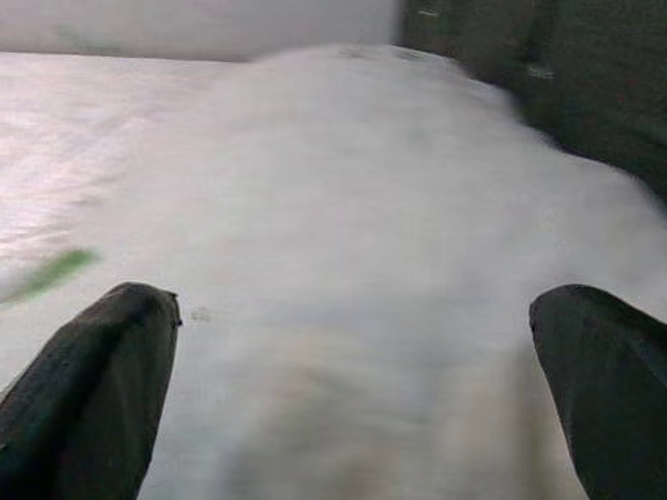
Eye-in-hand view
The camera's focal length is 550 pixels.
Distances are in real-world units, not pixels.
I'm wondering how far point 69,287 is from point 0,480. Just about 17.3 centimeters.
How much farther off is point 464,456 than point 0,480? by 9.1 centimeters
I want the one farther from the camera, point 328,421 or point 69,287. Point 69,287, by depth.
